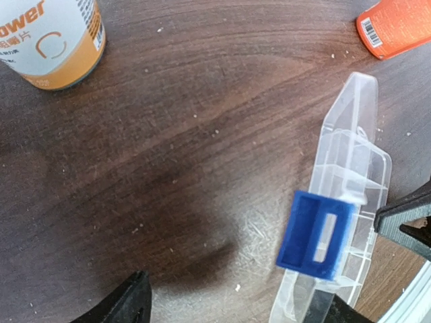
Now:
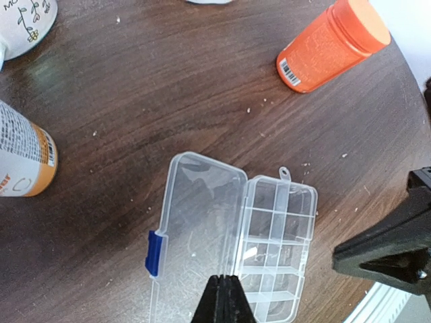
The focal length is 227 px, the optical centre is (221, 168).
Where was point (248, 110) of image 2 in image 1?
[333, 56]
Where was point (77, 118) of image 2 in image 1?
[139, 11]
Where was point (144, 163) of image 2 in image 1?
[219, 74]
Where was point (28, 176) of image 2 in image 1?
[65, 35]
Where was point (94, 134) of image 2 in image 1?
[159, 30]
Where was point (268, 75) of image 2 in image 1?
[349, 30]
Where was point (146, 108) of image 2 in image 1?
[228, 18]
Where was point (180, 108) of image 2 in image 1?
[266, 29]
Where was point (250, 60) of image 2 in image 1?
[333, 12]
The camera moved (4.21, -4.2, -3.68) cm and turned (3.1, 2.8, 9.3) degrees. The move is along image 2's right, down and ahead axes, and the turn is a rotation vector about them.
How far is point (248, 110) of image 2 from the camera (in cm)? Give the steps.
In image 1: (333, 56)
Lens distortion: too large to triangulate
Estimated depth ≈ 19.6 cm
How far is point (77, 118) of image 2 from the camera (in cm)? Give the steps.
In image 1: (139, 11)
Lens distortion: too large to triangulate
Estimated depth ≈ 14.9 cm
